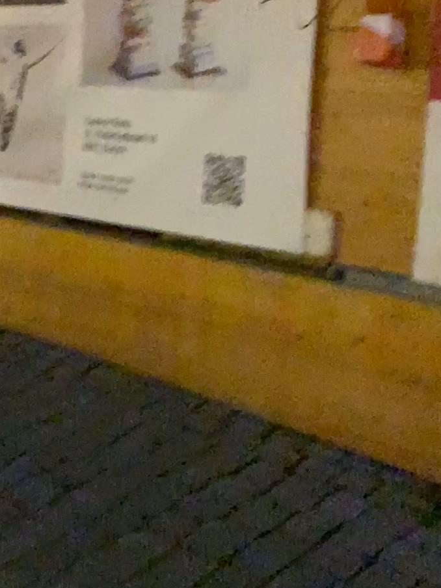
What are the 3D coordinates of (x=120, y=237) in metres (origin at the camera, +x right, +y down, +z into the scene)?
(-0.35, -0.20, 3.65)

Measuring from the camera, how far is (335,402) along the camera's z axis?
10.2ft

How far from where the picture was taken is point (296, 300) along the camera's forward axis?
3129 mm

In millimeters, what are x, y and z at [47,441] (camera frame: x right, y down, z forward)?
(-506, 433, 3053)

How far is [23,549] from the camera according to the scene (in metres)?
2.48

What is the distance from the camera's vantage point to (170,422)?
3233mm

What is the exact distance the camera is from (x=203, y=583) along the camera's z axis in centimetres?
240

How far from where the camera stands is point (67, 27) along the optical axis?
145 inches

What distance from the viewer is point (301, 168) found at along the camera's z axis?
3.14 m

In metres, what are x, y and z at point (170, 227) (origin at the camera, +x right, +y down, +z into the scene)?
(-0.17, -0.23, 3.51)

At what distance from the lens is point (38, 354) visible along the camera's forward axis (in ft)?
12.3

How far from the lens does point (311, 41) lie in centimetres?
305
